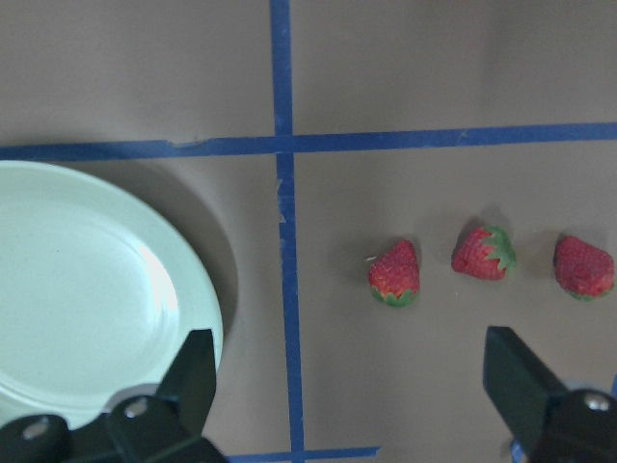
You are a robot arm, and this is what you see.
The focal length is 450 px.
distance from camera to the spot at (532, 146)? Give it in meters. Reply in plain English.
Seen from the camera, the spot at (532, 146) lies at a depth of 0.25 m.
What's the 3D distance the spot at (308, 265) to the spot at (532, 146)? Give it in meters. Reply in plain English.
The Euclidean distance from the spot at (308, 265) to the spot at (532, 146) measures 0.15 m.
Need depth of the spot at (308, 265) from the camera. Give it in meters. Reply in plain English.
Looking through the camera, the spot at (308, 265) is about 0.28 m away.
